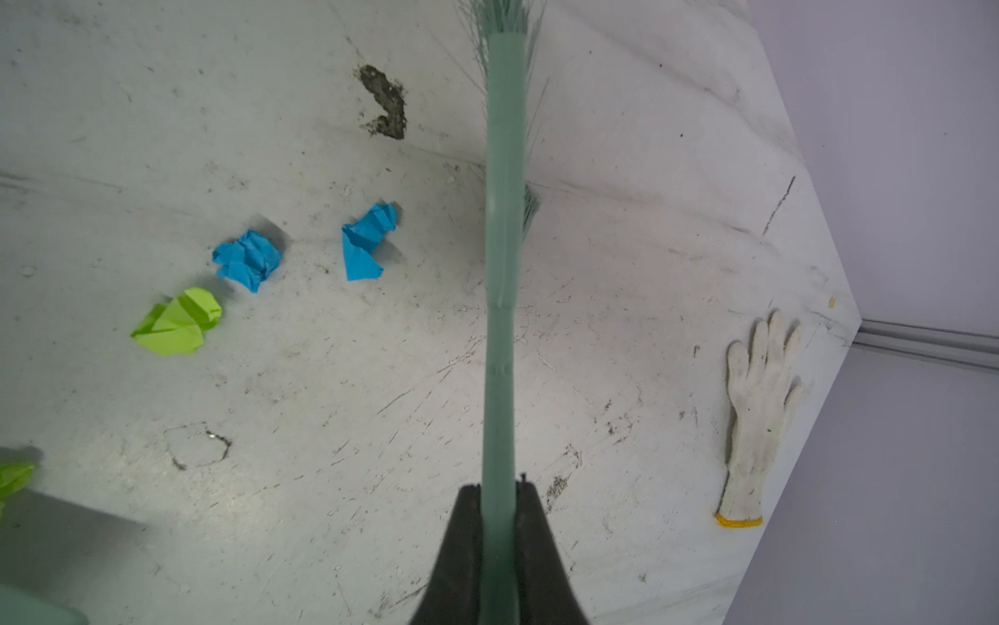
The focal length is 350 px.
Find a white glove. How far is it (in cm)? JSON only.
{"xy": [765, 391], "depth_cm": 36.5}
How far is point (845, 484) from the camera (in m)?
0.453
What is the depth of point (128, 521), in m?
0.147
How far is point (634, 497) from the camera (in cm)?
30.0
